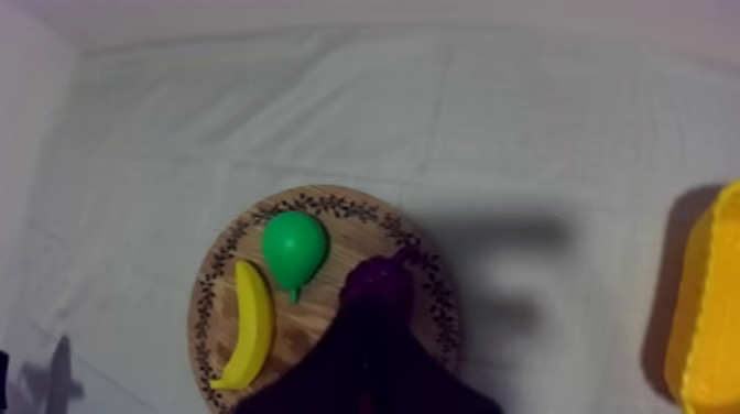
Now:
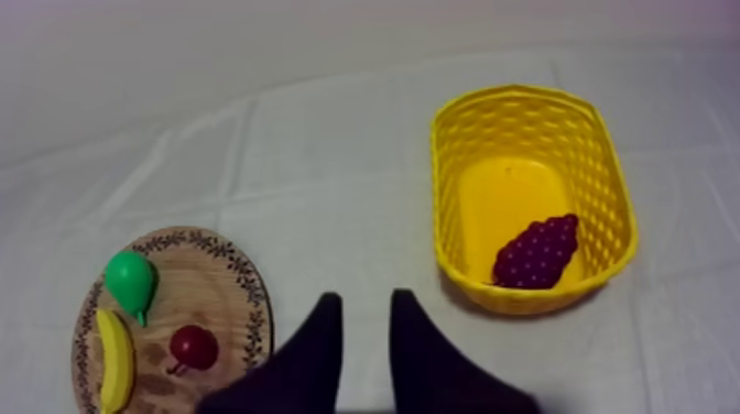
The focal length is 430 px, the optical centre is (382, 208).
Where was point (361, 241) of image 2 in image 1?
[579, 288]
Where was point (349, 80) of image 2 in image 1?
[582, 55]
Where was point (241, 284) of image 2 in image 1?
[435, 316]
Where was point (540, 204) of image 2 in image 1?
out of view
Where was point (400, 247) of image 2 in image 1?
[617, 305]
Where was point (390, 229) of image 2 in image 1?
[611, 281]
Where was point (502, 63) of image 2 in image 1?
out of view
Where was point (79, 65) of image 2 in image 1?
out of view
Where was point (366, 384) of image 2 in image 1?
out of view
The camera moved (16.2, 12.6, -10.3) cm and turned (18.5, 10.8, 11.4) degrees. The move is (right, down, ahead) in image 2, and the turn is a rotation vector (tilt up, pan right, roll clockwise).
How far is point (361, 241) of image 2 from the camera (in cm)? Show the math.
In image 1: (579, 288)
Lens distortion: too large to triangulate
Depth: about 46.5 cm
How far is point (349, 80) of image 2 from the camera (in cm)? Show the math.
In image 1: (582, 55)
Lens distortion: too large to triangulate
Depth: about 59.9 cm
